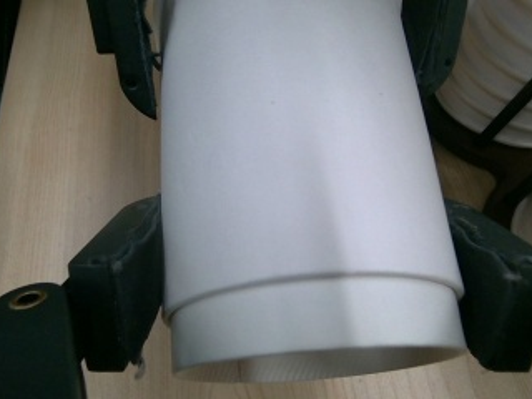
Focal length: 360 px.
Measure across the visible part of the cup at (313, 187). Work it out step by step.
True size ≈ 6.0 cm
Edge pixels: (162, 193), (438, 183)
Size in the image = sqrt((438 - 162)^2 + (193 - 183)^2) = 276 px
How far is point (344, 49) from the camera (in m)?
0.076
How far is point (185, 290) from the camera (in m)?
0.069
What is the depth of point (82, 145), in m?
0.221
